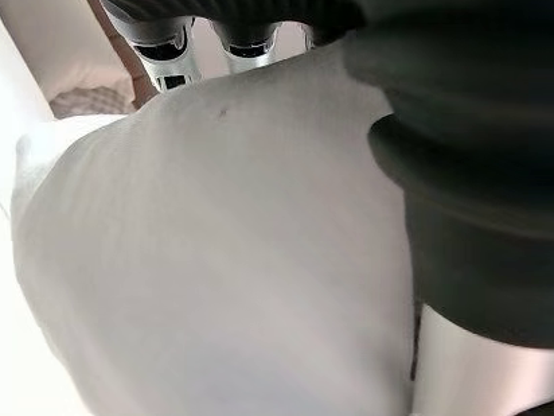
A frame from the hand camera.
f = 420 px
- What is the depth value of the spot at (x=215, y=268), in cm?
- Approx. 9.9 cm
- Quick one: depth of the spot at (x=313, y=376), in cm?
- Approx. 9.2 cm
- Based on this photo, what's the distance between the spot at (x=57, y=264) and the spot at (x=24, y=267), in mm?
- Approx. 16 mm
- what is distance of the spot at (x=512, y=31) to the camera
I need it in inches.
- Approx. 1.9 in
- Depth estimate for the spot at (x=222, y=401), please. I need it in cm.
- Approx. 9.8 cm
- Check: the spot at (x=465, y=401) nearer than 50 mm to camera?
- Nope
